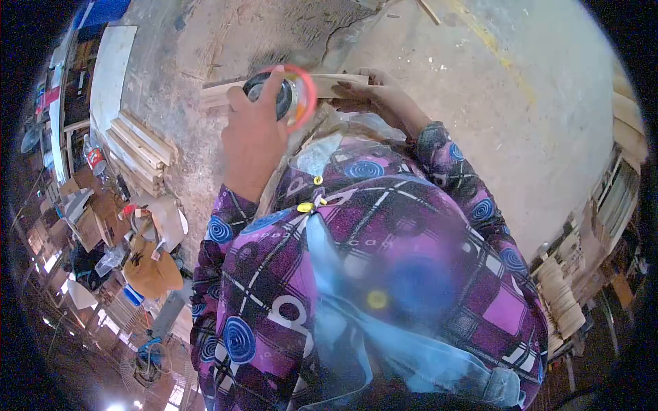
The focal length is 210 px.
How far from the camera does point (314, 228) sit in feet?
0.521

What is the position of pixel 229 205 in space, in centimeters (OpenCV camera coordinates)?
(-12.5, -0.4, 23.3)

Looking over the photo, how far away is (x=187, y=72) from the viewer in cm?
29.7

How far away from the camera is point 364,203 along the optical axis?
0.526ft

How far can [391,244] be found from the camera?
138mm

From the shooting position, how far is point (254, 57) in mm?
286

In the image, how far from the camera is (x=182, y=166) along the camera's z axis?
0.429 m

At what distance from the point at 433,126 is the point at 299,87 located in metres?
0.202

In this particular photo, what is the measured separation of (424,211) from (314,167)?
0.557 ft

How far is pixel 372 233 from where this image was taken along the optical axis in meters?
0.144

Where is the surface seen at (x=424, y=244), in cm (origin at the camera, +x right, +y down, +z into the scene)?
(6.2, 2.4, 13.4)

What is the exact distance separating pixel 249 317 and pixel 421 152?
11.18 inches

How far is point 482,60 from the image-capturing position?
2.540 feet

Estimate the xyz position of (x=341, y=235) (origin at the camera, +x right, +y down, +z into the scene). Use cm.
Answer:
(0.6, 1.8, 14.7)

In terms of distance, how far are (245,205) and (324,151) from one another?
13.5 cm

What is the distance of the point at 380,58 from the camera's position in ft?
2.946

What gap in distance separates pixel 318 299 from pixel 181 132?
0.499 m
